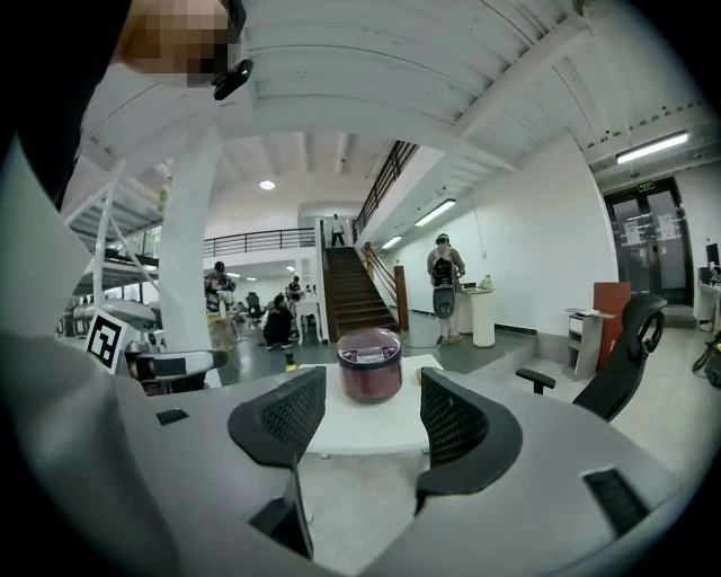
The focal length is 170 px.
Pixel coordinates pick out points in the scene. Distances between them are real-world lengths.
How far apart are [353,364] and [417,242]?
4.63 meters

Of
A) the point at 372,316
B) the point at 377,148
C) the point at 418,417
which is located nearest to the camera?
the point at 418,417

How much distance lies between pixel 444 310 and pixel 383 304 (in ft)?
6.01

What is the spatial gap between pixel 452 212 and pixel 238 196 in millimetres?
8155

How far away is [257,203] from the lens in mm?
6066

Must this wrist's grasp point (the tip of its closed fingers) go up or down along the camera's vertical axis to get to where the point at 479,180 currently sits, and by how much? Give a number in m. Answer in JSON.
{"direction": "up", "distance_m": 1.937}

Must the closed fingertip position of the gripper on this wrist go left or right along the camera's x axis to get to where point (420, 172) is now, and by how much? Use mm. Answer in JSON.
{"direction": "right", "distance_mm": 723}

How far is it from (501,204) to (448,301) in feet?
5.96

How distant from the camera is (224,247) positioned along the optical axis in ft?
18.57

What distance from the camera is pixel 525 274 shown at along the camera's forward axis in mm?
1968

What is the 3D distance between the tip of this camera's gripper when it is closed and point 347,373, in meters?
0.50

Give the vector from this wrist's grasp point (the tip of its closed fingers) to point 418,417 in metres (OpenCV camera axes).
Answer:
(0.168, 0.377, 0.365)

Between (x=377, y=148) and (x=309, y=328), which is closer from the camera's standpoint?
(x=309, y=328)

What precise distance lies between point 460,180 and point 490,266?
157.2cm

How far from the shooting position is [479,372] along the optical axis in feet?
4.63

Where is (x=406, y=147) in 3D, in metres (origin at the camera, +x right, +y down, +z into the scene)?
(0.641, -2.476, 2.463)

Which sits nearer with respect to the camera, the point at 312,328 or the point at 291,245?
the point at 312,328

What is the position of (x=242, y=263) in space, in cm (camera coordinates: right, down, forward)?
(-501.3, -96.6, 578.6)

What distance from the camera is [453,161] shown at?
1691 mm

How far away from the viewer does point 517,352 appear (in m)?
1.62

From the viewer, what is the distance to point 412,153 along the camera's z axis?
7.904ft

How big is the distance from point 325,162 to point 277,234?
3.64 m

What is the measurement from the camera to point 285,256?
20.599 ft

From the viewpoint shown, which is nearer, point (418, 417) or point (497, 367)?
point (418, 417)

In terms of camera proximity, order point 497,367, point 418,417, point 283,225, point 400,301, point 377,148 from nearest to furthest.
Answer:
point 418,417, point 497,367, point 400,301, point 377,148, point 283,225

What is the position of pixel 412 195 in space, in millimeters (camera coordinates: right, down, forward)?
(714, -1523, 2571)

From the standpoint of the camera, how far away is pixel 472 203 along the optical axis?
8.845 feet
